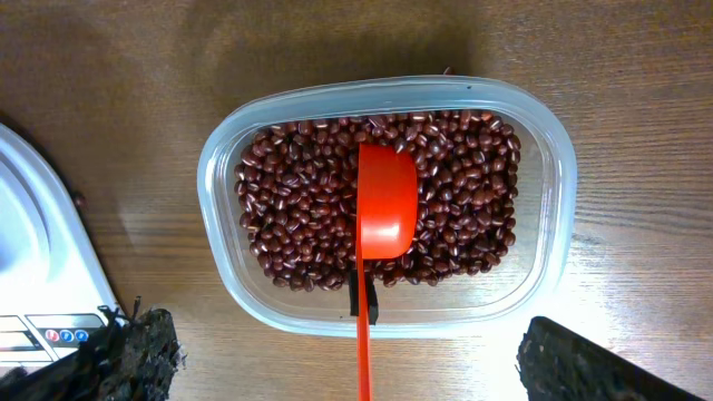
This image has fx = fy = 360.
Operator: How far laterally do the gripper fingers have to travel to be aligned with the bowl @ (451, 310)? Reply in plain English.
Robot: Estimate: 49 mm right.
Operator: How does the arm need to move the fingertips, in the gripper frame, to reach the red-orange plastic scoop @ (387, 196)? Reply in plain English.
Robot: The move is 15 mm right, 4 mm up and 79 mm forward.
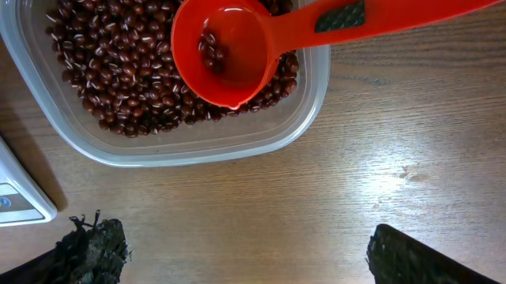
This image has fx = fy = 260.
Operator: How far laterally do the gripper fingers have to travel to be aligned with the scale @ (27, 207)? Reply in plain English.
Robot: Estimate: 240 mm left.
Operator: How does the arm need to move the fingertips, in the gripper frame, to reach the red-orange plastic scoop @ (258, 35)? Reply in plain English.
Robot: The move is 4 mm right, 65 mm up and 81 mm forward.
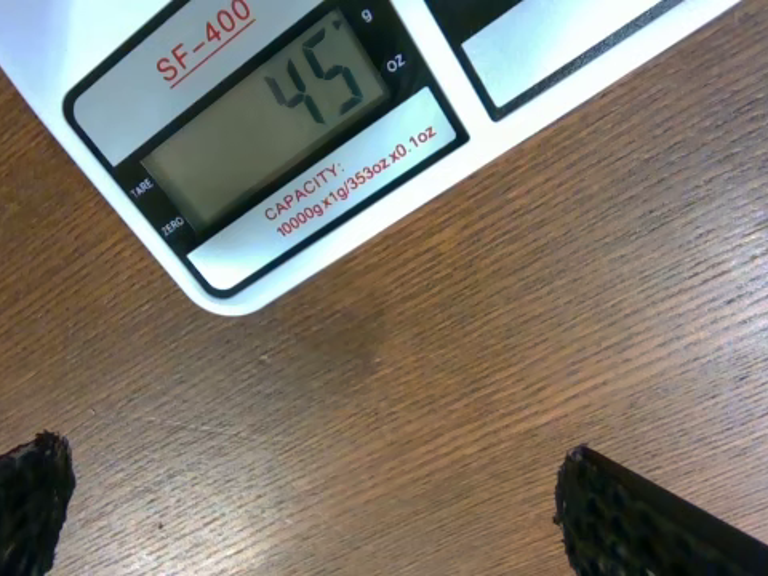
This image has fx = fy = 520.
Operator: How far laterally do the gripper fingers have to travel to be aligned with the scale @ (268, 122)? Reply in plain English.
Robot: Estimate: 11 mm left.
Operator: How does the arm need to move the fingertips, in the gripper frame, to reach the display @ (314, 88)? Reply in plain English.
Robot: The move is 1 mm left, 62 mm up and 42 mm forward.
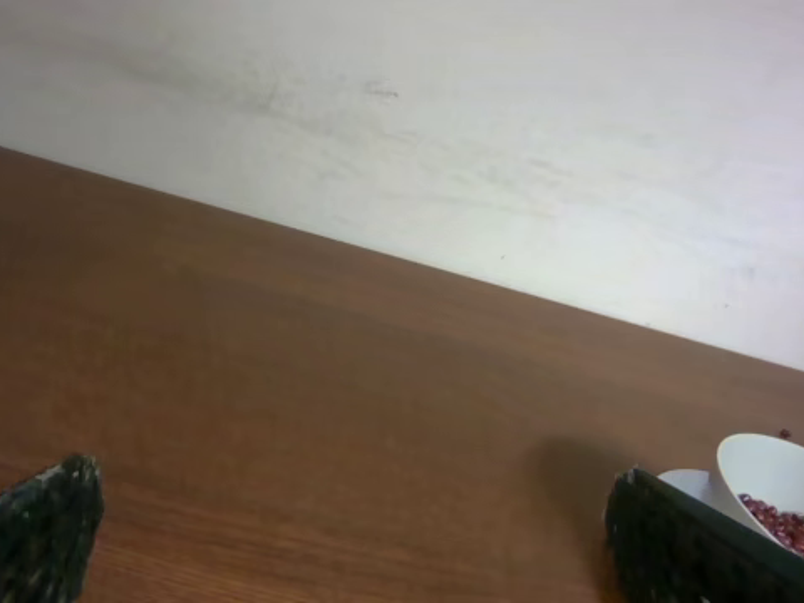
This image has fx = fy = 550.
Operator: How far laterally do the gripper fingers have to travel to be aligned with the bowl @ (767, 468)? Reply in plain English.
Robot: Estimate: 244 mm right.
